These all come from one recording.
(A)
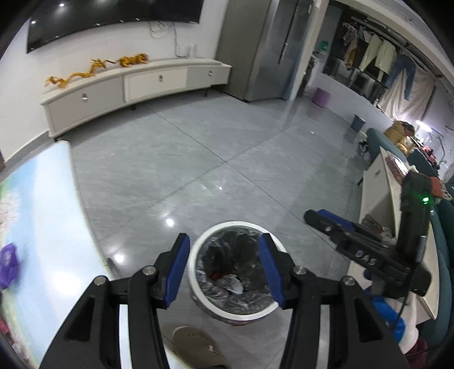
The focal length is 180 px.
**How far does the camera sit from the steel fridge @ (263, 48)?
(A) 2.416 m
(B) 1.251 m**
B

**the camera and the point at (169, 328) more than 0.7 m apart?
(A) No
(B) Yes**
A

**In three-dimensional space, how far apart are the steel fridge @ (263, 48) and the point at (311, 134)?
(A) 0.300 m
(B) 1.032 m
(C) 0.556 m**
B

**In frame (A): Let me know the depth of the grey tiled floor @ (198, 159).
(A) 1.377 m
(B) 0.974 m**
B

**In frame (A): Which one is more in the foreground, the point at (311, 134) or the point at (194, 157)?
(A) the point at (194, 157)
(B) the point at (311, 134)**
A

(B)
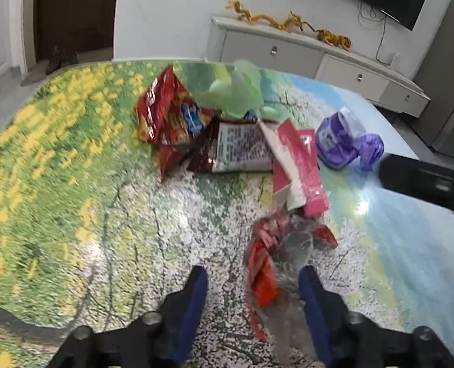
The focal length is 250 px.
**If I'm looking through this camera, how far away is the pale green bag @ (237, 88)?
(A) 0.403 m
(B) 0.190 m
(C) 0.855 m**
B

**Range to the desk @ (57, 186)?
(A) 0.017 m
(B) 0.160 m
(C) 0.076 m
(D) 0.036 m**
B

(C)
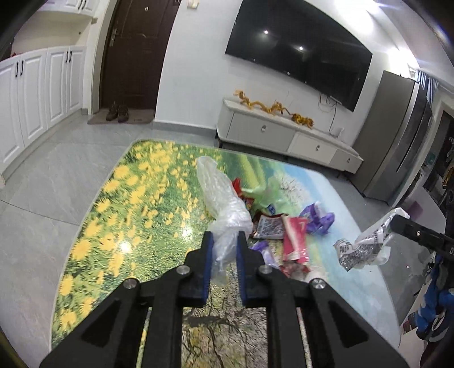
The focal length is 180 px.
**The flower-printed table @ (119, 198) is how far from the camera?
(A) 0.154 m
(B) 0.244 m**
B

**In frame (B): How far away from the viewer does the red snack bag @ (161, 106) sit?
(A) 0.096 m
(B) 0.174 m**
B

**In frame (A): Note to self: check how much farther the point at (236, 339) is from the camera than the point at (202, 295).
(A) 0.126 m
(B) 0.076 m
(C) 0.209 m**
A

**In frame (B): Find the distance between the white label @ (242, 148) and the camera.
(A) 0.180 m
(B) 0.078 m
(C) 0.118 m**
A

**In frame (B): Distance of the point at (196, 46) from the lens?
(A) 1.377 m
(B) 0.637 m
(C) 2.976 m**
A

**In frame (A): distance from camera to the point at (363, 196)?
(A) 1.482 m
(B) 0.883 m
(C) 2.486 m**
B

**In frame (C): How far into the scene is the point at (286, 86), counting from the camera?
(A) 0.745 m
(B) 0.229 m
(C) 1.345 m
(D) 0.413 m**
C

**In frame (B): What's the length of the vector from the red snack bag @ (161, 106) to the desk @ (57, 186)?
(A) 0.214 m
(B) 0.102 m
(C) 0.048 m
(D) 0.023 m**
B

